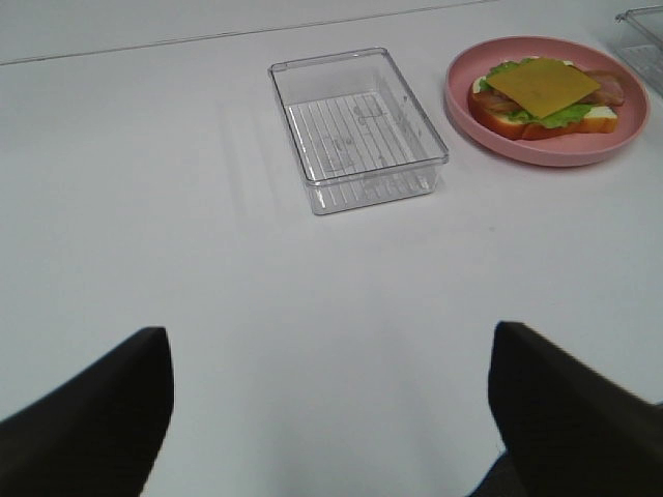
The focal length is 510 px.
How far is the surface at (230, 186) from me, looking through this camera? No need to be exact.

approximately 20 inches

Depth comparison between the surface at (151, 212) and the surface at (579, 462): which is farther?

the surface at (151, 212)

What is the distance between the camera and the surface at (183, 187)? No need to be exact.

approximately 20 inches

Measure how far the surface at (151, 212) and the surface at (230, 186) are from each other. No need to be exact.

approximately 3 inches

The surface at (411, 247) is how far from the camera? No need to be exact.

approximately 18 inches

